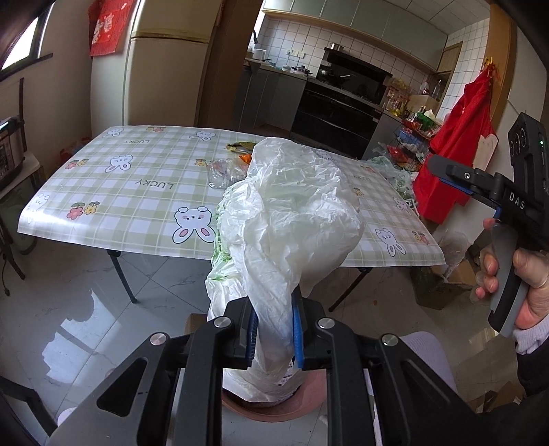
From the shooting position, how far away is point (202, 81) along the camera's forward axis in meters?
0.917

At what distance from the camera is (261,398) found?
0.086 m

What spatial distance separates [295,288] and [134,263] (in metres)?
0.891

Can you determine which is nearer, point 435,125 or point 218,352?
point 218,352

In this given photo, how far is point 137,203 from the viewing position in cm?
35.2

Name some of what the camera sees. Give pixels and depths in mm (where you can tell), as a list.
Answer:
- red garment (456, 154)
- round pinkish-brown bin (274, 413)
- crumpled white plastic bag (291, 212): 117 mm

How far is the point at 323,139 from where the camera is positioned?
2265 millimetres

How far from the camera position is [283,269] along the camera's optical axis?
0.101m

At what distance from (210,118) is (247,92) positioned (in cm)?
64.3

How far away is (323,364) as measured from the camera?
64 millimetres

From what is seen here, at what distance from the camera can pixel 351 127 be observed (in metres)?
2.052

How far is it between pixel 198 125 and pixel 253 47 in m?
1.970

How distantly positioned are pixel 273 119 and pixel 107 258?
224.8 cm

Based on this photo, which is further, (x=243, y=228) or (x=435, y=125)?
(x=435, y=125)

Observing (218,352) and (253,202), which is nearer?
(218,352)

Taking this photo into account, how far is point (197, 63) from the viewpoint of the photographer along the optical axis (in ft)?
2.562

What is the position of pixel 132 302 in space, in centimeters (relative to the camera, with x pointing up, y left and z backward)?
(-28.2, 53.0, -63.3)

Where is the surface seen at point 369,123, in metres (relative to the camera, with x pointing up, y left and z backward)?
(1.155, -1.064, -1.947)
